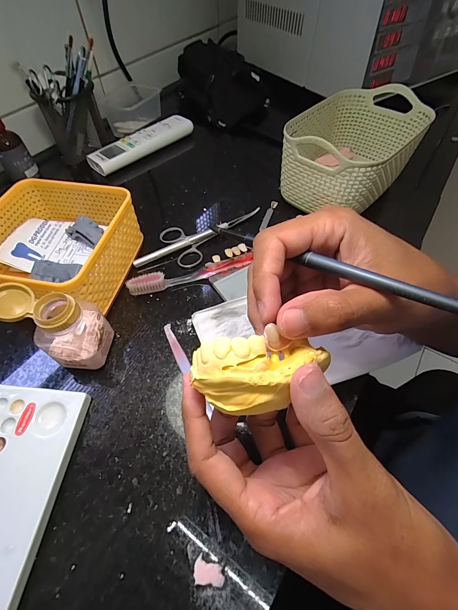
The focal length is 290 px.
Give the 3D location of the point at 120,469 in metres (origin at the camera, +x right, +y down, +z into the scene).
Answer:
(-0.078, 0.117, 0.203)

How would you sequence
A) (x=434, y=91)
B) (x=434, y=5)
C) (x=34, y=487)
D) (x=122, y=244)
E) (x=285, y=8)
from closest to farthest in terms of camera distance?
(x=34, y=487) < (x=122, y=244) < (x=434, y=5) < (x=285, y=8) < (x=434, y=91)

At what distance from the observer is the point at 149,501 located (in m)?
0.193

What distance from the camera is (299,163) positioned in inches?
12.23

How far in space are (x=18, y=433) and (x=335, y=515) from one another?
0.215 meters

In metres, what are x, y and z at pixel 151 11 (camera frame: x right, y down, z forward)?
(-0.258, -0.970, 0.917)

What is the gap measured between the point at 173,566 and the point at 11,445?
139mm

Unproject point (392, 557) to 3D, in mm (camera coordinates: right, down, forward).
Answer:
(62, 97, 115)

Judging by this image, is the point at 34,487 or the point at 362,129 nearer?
the point at 34,487

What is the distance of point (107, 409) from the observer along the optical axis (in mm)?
226

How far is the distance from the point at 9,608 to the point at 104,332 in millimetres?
171

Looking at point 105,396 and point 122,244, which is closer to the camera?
point 105,396

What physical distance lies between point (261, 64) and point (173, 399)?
0.748 meters

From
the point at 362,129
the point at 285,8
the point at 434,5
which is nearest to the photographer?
the point at 362,129

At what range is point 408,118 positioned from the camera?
13.95 inches

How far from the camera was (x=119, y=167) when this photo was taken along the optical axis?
1.351ft

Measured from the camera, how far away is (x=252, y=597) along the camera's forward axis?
16.9cm

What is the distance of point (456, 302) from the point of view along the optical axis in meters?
0.120

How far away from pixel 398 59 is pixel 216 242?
0.487m

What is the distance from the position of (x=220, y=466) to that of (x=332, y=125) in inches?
16.99

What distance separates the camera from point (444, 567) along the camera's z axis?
0.367 feet

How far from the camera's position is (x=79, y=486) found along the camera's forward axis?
197 mm

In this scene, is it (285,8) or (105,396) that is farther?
(285,8)
